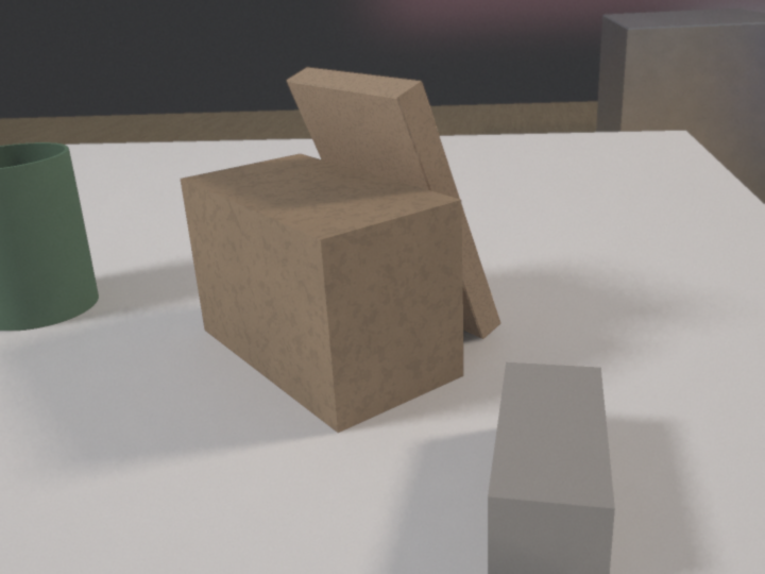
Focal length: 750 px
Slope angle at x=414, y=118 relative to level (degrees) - 90°
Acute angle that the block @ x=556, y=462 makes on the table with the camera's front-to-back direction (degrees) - 14°
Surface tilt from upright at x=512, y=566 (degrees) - 0°
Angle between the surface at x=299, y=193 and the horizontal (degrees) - 0°
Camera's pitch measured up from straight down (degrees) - 67°
